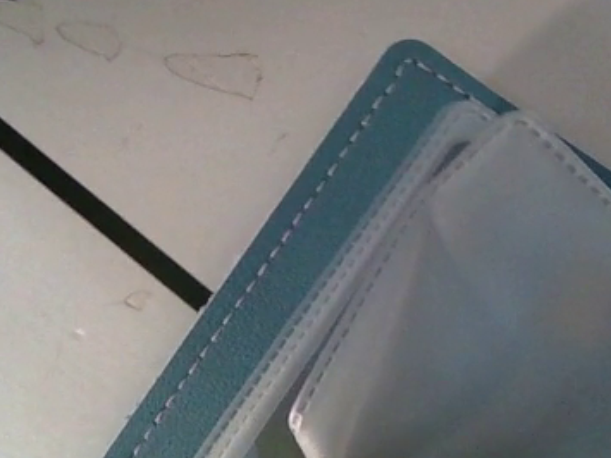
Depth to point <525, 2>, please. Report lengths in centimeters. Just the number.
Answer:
11.0
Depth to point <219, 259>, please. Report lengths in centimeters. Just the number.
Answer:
10.5
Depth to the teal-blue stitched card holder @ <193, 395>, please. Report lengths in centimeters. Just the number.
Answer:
9.7
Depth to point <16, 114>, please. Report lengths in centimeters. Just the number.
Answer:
10.8
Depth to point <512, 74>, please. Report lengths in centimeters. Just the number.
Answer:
10.9
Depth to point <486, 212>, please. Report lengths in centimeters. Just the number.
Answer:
9.6
